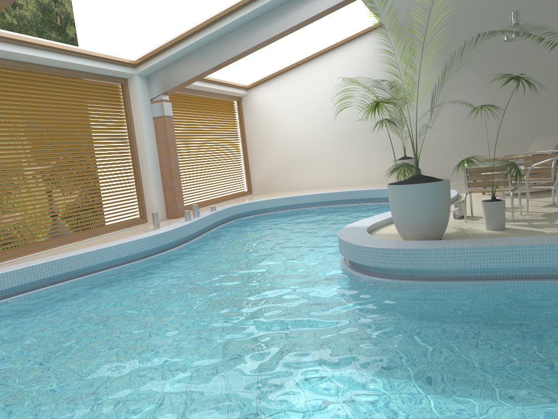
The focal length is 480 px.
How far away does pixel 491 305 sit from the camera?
12.4 ft

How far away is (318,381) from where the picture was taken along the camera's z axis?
2857 mm

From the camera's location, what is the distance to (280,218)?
10.5 metres

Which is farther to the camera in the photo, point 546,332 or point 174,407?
point 546,332

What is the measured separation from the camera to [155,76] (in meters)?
10.1

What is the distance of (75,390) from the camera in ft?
10.2

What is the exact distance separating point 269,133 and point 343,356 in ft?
39.4

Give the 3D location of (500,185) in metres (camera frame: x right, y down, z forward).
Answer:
(2.71, -0.30, 5.91)

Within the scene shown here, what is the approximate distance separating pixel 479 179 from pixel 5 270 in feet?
19.5

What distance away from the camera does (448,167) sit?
1295 cm

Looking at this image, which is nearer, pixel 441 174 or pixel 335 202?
pixel 335 202

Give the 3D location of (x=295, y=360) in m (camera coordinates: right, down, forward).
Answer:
(0.11, 0.99, 3.19)

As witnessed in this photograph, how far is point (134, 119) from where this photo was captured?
394 inches

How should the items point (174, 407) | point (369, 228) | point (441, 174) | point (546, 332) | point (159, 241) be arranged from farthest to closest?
1. point (441, 174)
2. point (159, 241)
3. point (369, 228)
4. point (546, 332)
5. point (174, 407)

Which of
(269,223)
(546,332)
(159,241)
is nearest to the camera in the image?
(546,332)

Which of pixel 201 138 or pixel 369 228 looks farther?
pixel 201 138

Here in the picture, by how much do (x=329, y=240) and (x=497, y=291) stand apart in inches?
132

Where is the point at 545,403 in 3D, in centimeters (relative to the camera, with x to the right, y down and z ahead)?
(130, 95, 237)

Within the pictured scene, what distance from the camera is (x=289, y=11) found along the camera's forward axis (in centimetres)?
888

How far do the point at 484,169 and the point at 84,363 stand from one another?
490 centimetres

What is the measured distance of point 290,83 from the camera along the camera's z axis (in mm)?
14219

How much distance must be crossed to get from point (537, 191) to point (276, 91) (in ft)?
27.2

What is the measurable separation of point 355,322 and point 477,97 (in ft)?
34.4
